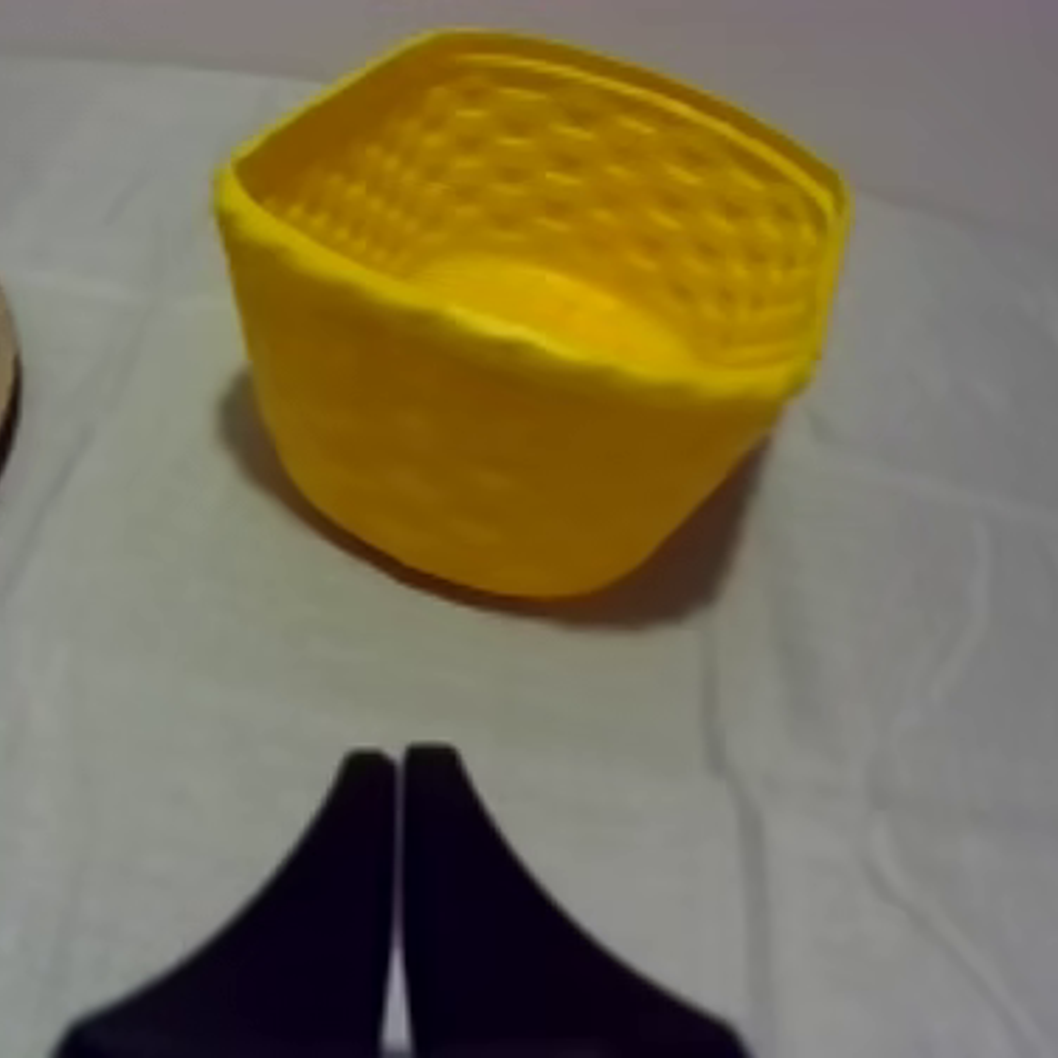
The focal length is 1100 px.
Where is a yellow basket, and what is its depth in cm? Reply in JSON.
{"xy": [533, 237], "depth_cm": 46.9}
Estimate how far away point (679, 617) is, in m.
0.357
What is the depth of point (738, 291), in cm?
42.4
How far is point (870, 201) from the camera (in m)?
0.625
